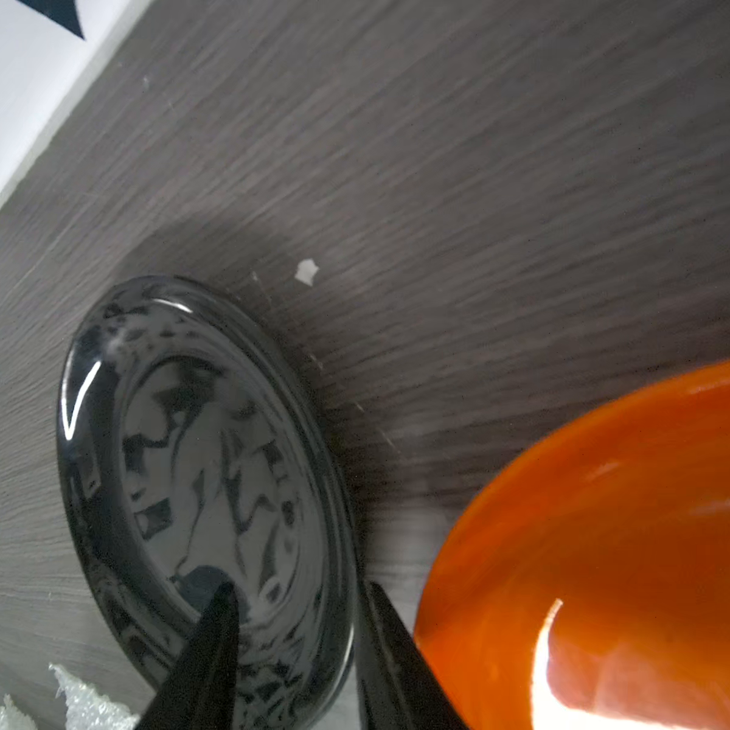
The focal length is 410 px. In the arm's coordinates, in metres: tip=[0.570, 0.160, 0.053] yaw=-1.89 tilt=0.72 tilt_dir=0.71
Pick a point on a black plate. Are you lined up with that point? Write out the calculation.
Black plate: pixel (206, 497)
Spot straight below the gripper: (382, 537)
Gap right in the picture ≈ -0.062 m
Gap up in the picture ≈ 0.000 m
Picture right, in the arm's axes = (cos(yaw), sin(yaw)) = (cos(-1.89), sin(-1.89)) = (-0.314, -0.949)
Picture up, in the arm's axes = (-sin(yaw), cos(yaw)) = (0.949, -0.314)
Move = gap right × picture right + gap up × picture up = -0.062 × (-0.314, -0.949) + 0.000 × (0.949, -0.314) = (0.019, 0.059) m
New position = tip + move = (0.570, 0.160) + (0.019, 0.059) = (0.589, 0.219) m
Distance to move = √(0.019² + 0.059²) = 0.062 m
Lined up (within 0.02 m)? 0.062 ≥ 0.02, so no
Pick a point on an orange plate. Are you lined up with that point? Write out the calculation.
Orange plate: pixel (673, 573)
Spot straight below the gripper: (382, 537)
Gap right in the picture ≈ 0.063 m
Gap up in the picture ≈ 0.019 m (measured in the arm's xy plane; from this camera angle, the point appears below the landing spot)
Picture right, in the arm's axes = (cos(yaw), sin(yaw)) = (cos(-1.89), sin(-1.89)) = (-0.314, -0.949)
Picture up, in the arm's axes = (-sin(yaw), cos(yaw)) = (0.949, -0.314)
Move = gap right × picture right + gap up × picture up = 0.063 × (-0.314, -0.949) + 0.019 × (0.949, -0.314) = (-0.002, -0.066) m
New position = tip + move = (0.570, 0.160) + (-0.002, -0.066) = (0.568, 0.094) m
Distance to move = √((-0.002)² + (-0.066)²) = 0.066 m
Lined up (within 0.02 m)? 0.066 ≥ 0.02, so no
